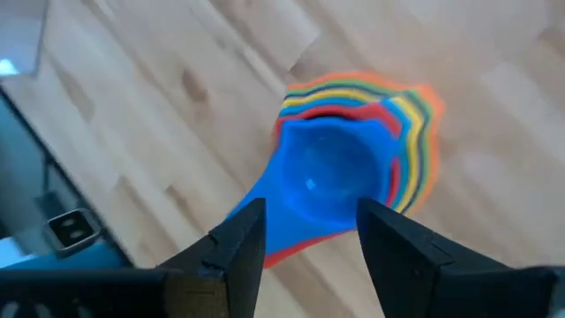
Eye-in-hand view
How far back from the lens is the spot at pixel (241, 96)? Roughly 0.231 m
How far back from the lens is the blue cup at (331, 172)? Roughly 0.142 m
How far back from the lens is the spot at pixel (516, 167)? Roughly 0.162 m
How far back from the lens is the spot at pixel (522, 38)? Roughly 0.147 m
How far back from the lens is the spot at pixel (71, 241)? Roughly 0.342 m
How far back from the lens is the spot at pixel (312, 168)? Roughly 0.145 m
